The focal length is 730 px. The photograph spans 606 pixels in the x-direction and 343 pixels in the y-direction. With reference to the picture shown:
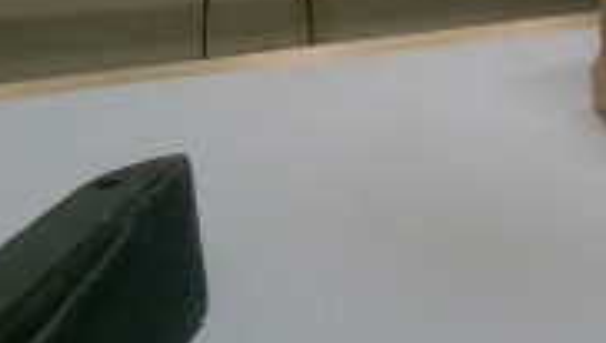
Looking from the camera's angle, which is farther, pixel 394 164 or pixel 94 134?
pixel 94 134

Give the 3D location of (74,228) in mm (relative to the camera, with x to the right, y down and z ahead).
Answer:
(-23, 6, 81)

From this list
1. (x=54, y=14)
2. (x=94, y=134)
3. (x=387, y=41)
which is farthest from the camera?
(x=54, y=14)

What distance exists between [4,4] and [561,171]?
1.347 m

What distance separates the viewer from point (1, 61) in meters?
1.509

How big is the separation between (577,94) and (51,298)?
381 millimetres

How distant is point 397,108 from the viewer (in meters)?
0.407

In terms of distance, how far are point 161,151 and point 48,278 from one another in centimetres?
31.6

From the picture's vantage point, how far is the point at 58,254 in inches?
3.00

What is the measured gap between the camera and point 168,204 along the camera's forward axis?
0.303 feet

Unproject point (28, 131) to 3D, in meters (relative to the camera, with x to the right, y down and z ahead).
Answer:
(-0.140, -0.022, 0.420)

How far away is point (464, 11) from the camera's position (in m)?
1.632

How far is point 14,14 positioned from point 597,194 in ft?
4.500

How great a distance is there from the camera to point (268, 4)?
1.543 metres

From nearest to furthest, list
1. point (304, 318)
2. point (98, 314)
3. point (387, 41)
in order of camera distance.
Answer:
point (98, 314), point (304, 318), point (387, 41)

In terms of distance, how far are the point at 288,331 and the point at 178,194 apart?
0.166m

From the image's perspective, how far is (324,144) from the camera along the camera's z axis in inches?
14.78

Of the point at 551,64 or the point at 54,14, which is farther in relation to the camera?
the point at 54,14

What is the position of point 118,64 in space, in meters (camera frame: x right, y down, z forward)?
(-0.357, -0.216, 1.554)

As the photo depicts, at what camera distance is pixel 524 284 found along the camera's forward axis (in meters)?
0.257

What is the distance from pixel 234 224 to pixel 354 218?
0.050m

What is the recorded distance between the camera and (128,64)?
1.558 metres

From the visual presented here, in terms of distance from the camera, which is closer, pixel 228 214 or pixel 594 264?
pixel 594 264
